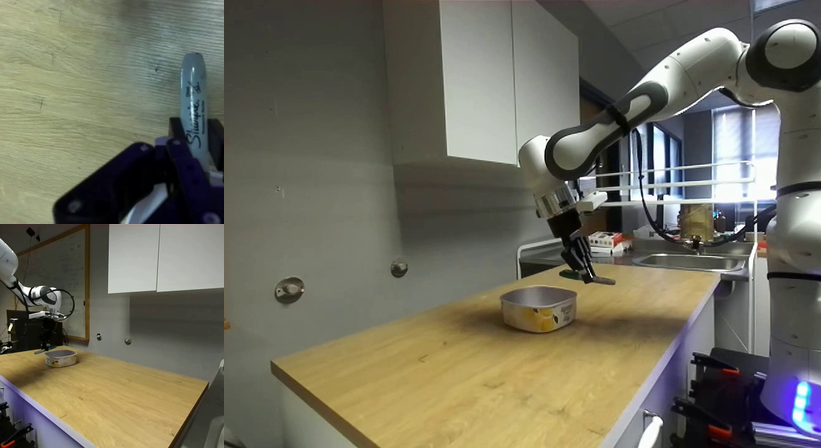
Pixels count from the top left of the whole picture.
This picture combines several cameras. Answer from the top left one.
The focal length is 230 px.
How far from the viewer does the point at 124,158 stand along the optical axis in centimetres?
11.2

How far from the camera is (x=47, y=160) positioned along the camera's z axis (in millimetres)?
323

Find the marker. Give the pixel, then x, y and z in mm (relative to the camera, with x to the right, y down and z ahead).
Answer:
[193, 90], at (60, -16, 162)

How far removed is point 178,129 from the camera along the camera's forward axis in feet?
0.467

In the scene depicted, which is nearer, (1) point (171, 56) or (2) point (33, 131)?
(1) point (171, 56)

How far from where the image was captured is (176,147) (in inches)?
4.68

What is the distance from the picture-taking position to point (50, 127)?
12.69 inches

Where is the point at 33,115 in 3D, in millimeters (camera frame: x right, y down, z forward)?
(-103, 4, 330)

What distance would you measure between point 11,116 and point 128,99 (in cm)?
16.7

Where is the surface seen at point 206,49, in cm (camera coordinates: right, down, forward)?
(11.3, -7.4, 25.9)

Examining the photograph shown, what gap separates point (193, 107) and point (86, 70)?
0.591ft

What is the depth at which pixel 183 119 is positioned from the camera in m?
0.161

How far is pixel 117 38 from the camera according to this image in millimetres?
293

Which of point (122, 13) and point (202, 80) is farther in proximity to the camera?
point (122, 13)

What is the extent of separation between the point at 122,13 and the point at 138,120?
0.450ft

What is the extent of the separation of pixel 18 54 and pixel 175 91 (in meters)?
0.220

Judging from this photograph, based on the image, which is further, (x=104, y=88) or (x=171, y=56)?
(x=104, y=88)

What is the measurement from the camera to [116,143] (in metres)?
0.294
